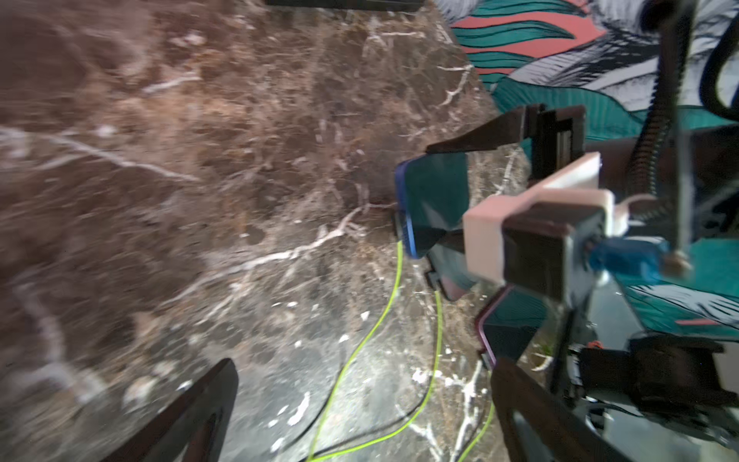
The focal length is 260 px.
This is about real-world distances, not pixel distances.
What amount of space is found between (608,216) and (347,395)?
0.685ft

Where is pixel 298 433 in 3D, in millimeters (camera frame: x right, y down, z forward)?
(-48, 145, 191)

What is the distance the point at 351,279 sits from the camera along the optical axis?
24.6cm

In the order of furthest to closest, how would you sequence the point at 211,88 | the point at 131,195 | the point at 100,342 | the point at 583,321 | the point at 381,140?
1. the point at 583,321
2. the point at 381,140
3. the point at 211,88
4. the point at 131,195
5. the point at 100,342

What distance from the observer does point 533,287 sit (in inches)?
4.06

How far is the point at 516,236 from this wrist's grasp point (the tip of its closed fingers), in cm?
7.6

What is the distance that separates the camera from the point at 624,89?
0.432m

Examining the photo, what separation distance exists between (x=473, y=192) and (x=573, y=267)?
315 mm

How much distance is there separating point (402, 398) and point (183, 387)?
177 millimetres

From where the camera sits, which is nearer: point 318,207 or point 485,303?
point 318,207

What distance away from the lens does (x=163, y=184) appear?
0.618 feet

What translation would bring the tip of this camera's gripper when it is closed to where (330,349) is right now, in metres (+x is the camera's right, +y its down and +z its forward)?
(-0.028, 0.049, 0.124)

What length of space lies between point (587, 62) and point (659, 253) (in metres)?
0.537

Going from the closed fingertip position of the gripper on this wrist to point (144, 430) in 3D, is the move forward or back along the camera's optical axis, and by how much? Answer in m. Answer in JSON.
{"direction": "back", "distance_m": 0.030}

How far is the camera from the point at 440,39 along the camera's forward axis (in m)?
0.463

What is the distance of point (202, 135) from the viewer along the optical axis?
0.693 feet

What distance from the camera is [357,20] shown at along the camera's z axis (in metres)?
0.355

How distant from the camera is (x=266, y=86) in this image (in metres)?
0.254

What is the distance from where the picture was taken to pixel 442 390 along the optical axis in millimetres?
266

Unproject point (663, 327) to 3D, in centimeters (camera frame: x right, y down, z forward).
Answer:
(66.5, 21.6, 57.3)

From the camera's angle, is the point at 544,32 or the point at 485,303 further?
the point at 544,32

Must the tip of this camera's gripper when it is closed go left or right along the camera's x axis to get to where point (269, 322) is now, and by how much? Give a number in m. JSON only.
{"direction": "left", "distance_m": 0.073}

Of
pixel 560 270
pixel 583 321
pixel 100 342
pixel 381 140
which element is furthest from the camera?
pixel 583 321

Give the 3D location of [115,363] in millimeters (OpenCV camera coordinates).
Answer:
(-146, 77, 152)

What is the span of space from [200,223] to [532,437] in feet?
0.711

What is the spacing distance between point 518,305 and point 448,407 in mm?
176

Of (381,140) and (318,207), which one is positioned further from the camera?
(381,140)
